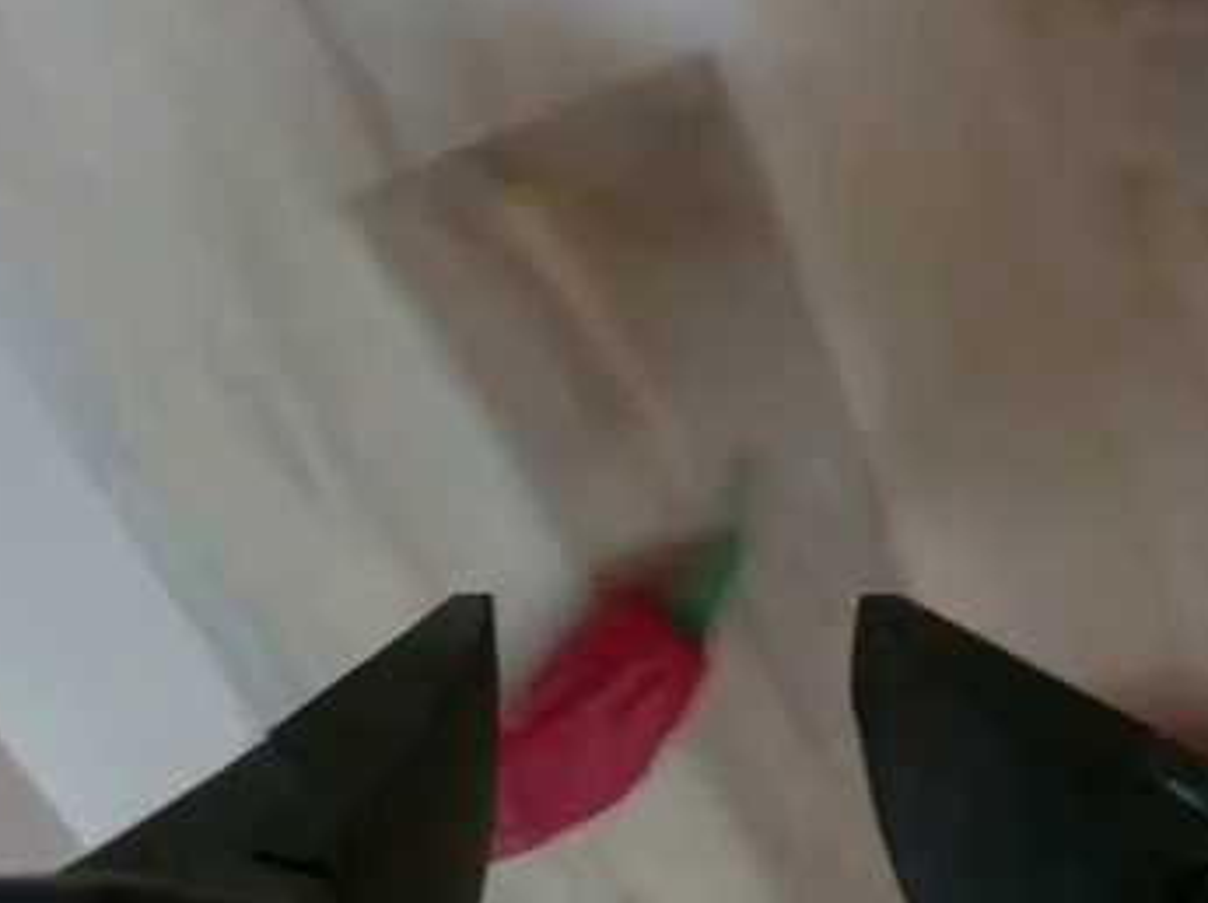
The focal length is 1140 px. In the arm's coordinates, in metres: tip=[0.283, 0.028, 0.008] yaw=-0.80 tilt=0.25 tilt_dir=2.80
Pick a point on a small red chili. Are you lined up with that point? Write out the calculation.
Small red chili: pixel (596, 712)
Spot straight below the gripper: (701, 556)
Error right in the picture ≈ -0.011 m
Error up in the picture ≈ -0.017 m
Picture right, in the arm's axes = (cos(yaw), sin(yaw)) = (cos(-0.80), sin(-0.80)) = (0.697, -0.717)
Picture up, in the arm's axes = (-sin(yaw), cos(yaw)) = (0.717, 0.697)
Move = error right × picture right + error up × picture up = -0.011 × (0.697, -0.717) + (-0.017) × (0.717, 0.697) = (-0.020, -0.004) m
New position = tip + move = (0.283, 0.028) + (-0.020, -0.004) = (0.263, 0.024) m
Length of the move = √((-0.020)² + (-0.004)²) = 0.02040 m
Lined up (within 0.02 m)? 0.02040 ≥ 0.02, so no
